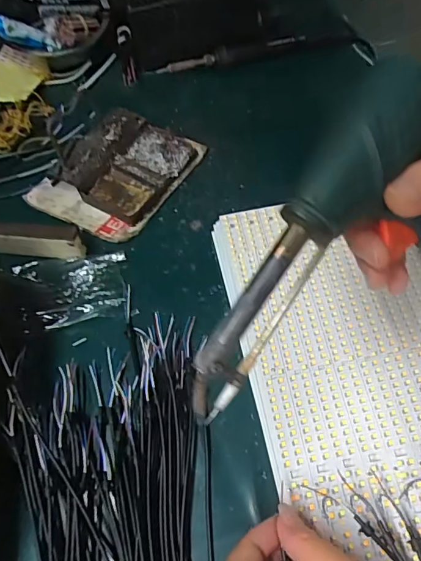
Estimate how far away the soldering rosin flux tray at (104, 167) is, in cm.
42.5
